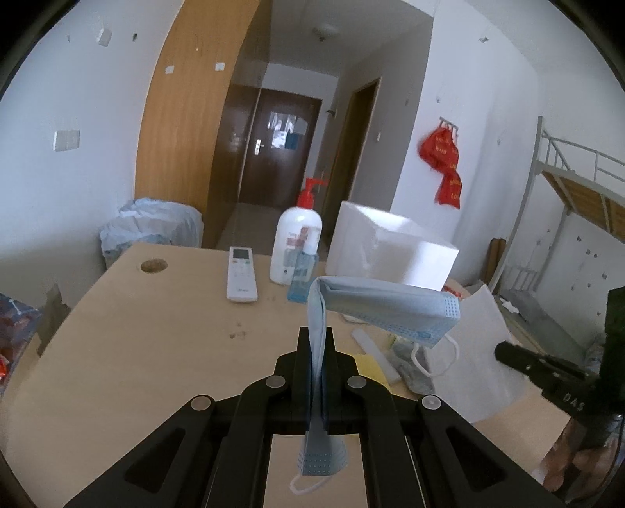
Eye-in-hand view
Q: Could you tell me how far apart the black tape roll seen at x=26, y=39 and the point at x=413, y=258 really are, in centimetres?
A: No black tape roll in view
Q: Can you see the wooden table? Yes or no?
A: Yes
Q: Where in the image can you see any sheet?
A: x=477, y=352
Q: Camera-to-point at x=138, y=261 range, in centimetres?
A: About 39.4 centimetres
